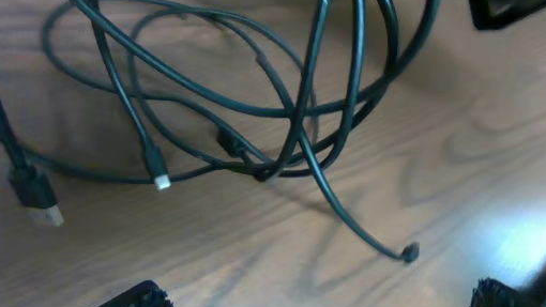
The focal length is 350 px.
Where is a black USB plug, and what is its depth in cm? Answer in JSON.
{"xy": [30, 183], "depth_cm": 21.3}
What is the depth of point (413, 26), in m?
0.446
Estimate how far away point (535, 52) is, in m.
0.588
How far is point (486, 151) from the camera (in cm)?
44.0
